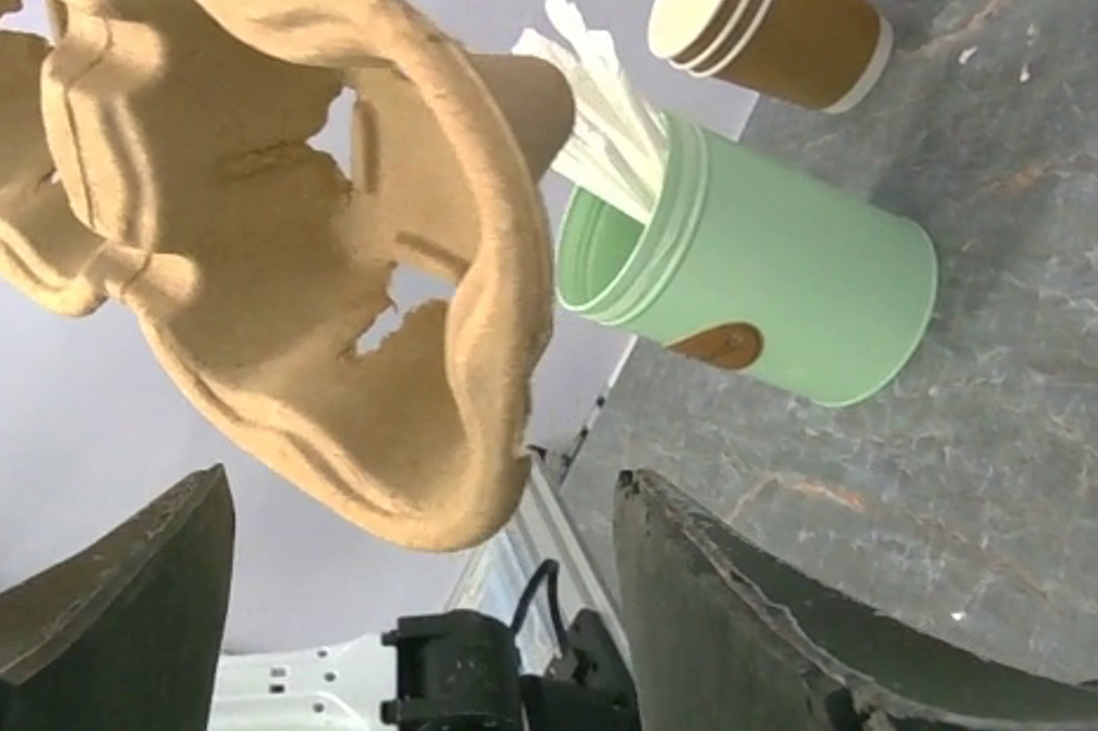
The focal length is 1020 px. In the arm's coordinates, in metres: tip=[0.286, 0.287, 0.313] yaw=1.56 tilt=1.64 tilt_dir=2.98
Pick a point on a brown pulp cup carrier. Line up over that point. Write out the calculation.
Brown pulp cup carrier: pixel (116, 165)
Where the gripper would land: right of the image
Gap right in the image ≈ -0.010 m
Gap up in the image ≈ 0.065 m
Image right, in the arm's axes = (cos(yaw), sin(yaw)) = (cos(1.56), sin(1.56)) = (0.011, 1.000)
Image up, in the arm's axes = (-sin(yaw), cos(yaw)) = (-1.000, 0.011)
Move = gap right × image right + gap up × image up = -0.010 × (0.011, 1.000) + 0.065 × (-1.000, 0.011) = (-0.065, -0.009) m
New position = tip + move = (0.286, 0.287) + (-0.065, -0.009) = (0.221, 0.278) m
Distance to move = √((-0.065)² + (-0.009)²) = 0.066 m
Already lined up (within 0.02 m)? 0.066 ≥ 0.02, so no
